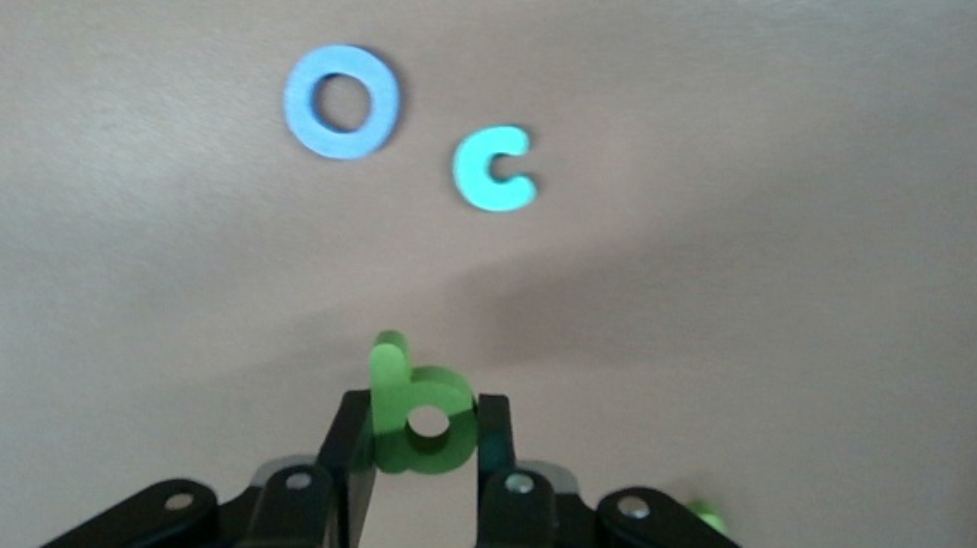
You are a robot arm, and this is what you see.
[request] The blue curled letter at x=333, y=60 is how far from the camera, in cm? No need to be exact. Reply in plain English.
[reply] The camera is 19 centimetres from the blue curled letter at x=333, y=60.
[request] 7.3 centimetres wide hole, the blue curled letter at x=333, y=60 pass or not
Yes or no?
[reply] Yes
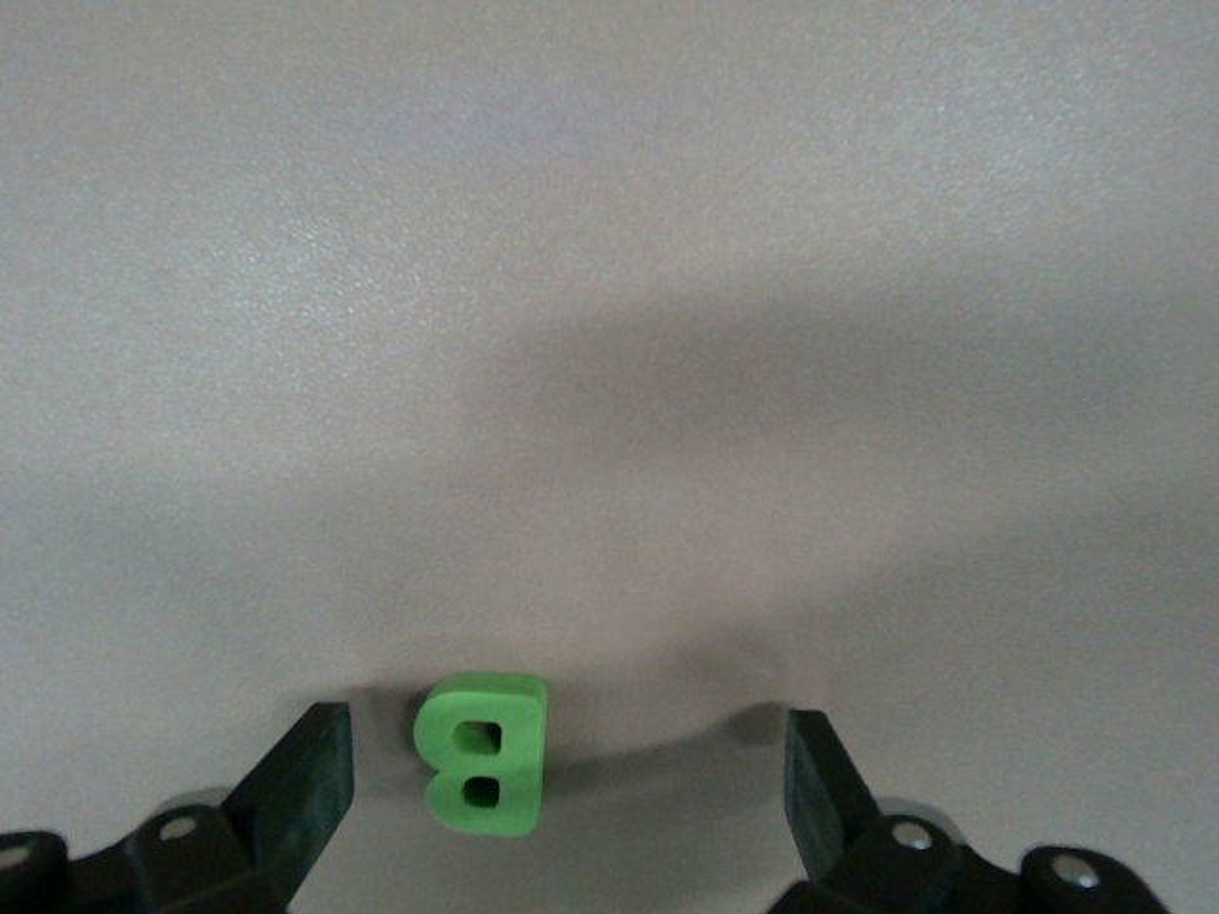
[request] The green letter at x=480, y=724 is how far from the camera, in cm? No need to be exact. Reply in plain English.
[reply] The camera is 15 centimetres from the green letter at x=480, y=724.
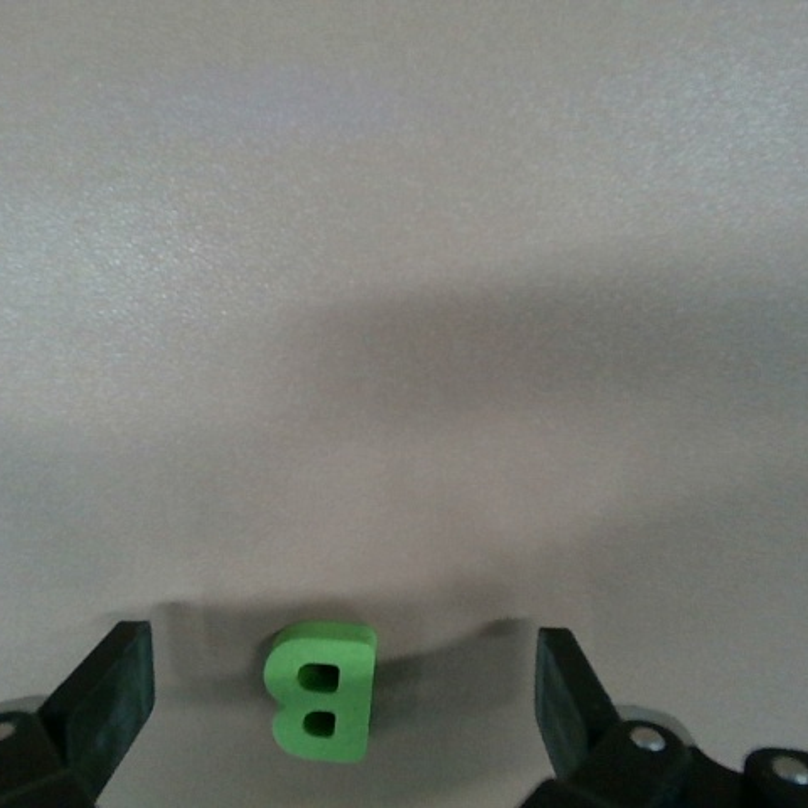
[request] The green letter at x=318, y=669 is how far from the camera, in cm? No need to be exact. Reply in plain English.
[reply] The camera is 15 centimetres from the green letter at x=318, y=669.
